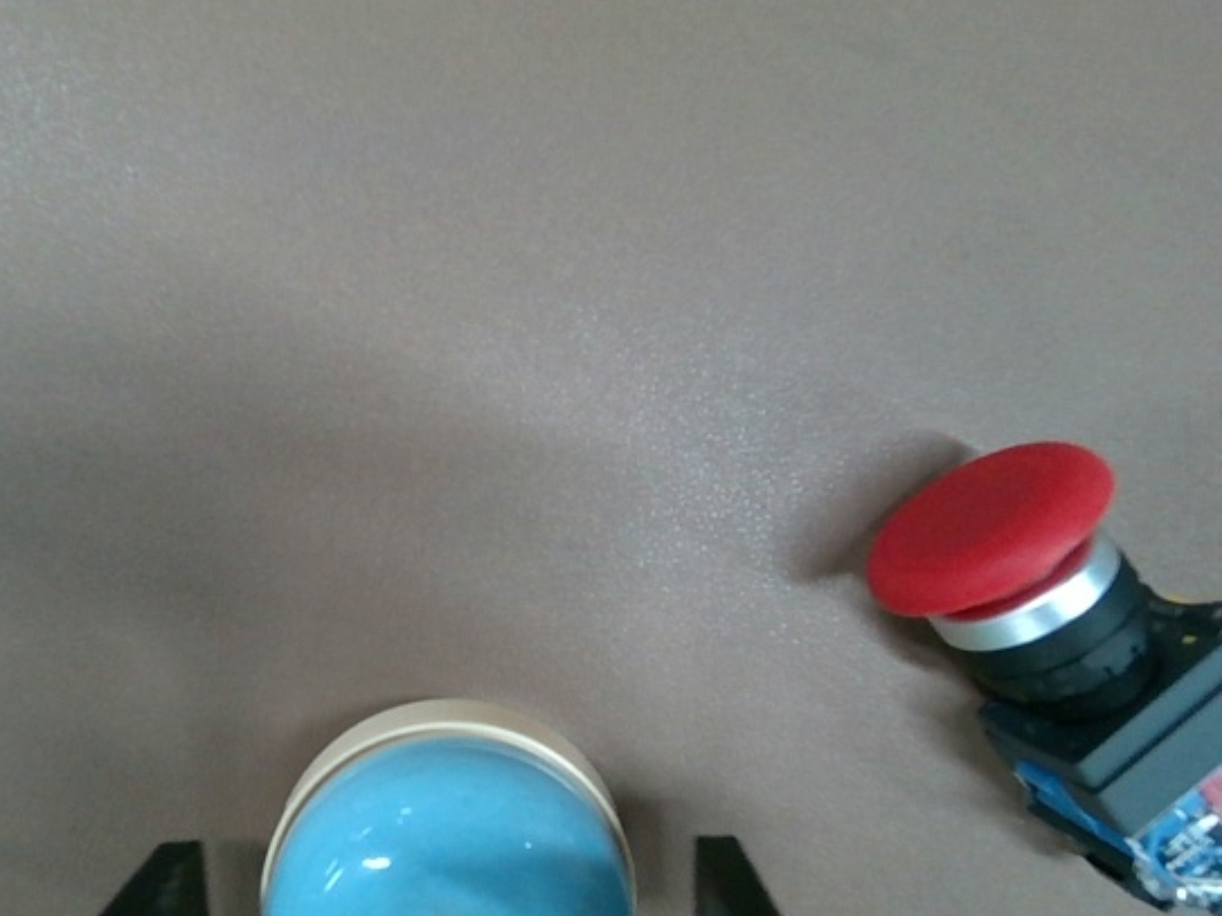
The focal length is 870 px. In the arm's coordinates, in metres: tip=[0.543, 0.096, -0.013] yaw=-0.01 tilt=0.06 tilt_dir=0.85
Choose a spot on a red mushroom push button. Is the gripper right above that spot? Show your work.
Red mushroom push button: pixel (1031, 586)
Where the gripper would land: (449, 858)
Gap right in the image ≈ 0.088 m
Gap up in the image ≈ 0.054 m
Image right, in the arm's axes = (cos(yaw), sin(yaw)) = (cos(-0.01), sin(-0.01)) = (1.000, -0.010)
Image up, in the arm's axes = (-sin(yaw), cos(yaw)) = (0.010, 1.000)
Move = gap right × image right + gap up × image up = 0.088 × (1.000, -0.010) + 0.054 × (0.010, 1.000) = (0.089, 0.053) m
New position = tip + move = (0.543, 0.096) + (0.089, 0.053) = (0.632, 0.149) m
Length of the move = √(0.089² + 0.053²) = 0.104 m
Lined up (within 0.02 m)? 0.104 ≥ 0.02, so no
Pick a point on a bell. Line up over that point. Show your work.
Bell: pixel (460, 878)
Where the gripper would land: (449, 858)
Gap right in the image ≈ 0.002 m
Gap up in the image ≈ 0.015 m (measured parallel to the ground, though from here the point appears below the landing spot)
Image right, in the arm's axes = (cos(yaw), sin(yaw)) = (cos(-0.01), sin(-0.01)) = (1.000, -0.010)
Image up, in the arm's axes = (-sin(yaw), cos(yaw)) = (0.010, 1.000)
Move = gap right × image right + gap up × image up = 0.002 × (1.000, -0.010) + 0.015 × (0.010, 1.000) = (0.002, 0.015) m
New position = tip + move = (0.543, 0.096) + (0.002, 0.015) = (0.545, 0.111) m
Length of the move = √(0.002² + 0.015²) = 0.015 m
Lined up already (within 0.02 m)? 0.015 < 0.02, so yes
